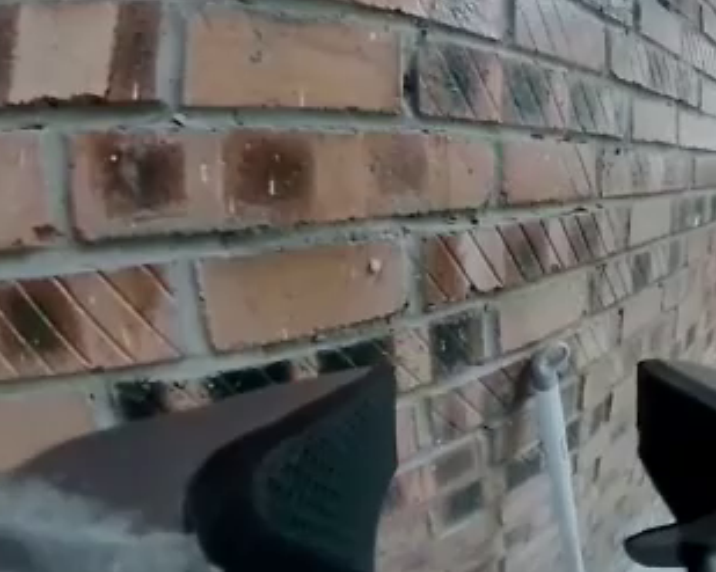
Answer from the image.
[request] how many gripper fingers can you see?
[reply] Two black gripper fingers are in view.
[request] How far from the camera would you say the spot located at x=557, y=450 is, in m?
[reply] About 0.281 m.
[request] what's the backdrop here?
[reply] a brick wall with grey mortar
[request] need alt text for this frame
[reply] A gripper's black fingers near a pale pole that stands by a brick wall.
